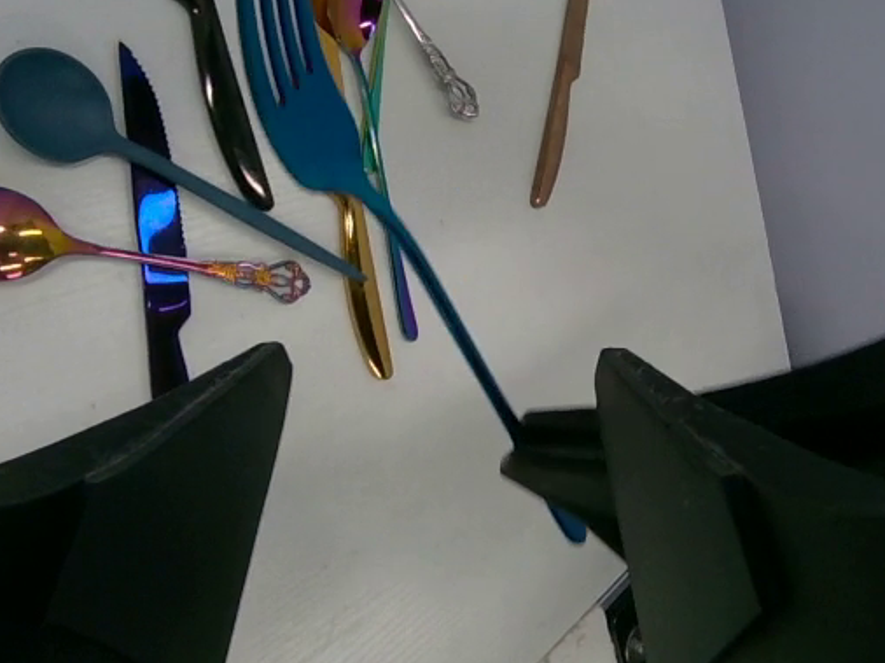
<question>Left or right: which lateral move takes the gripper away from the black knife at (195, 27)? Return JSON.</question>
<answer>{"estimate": "right"}</answer>
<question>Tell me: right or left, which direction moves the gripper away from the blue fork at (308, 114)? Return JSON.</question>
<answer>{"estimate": "right"}</answer>
